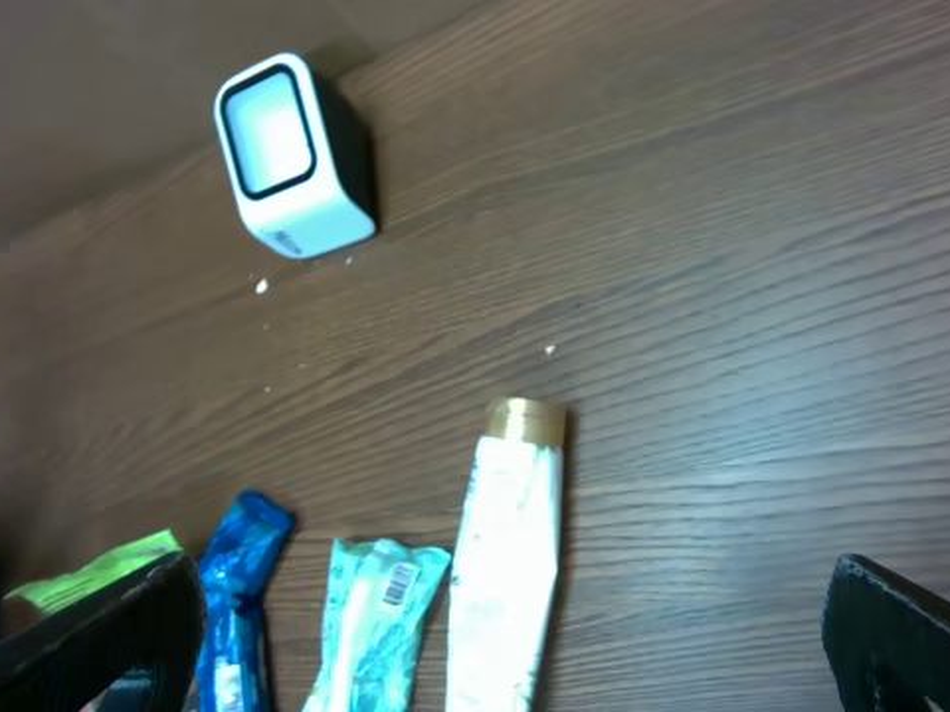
Input: If the gripper pulled the teal packet @ 386,574 sideways toward itself, which way would the teal packet @ 386,574 slide, left or right, from the camera's view?
(A) right
(B) left
Output: (A) right
Input: A point one quarter of the way from the white barcode scanner toward the white tube lies on which side of the white barcode scanner, left or right?
(A) right
(B) left
Output: (A) right
Input: If the white barcode scanner is the target, which direction of camera turn would correct the aim, left or right?
(A) right
(B) left
Output: (B) left
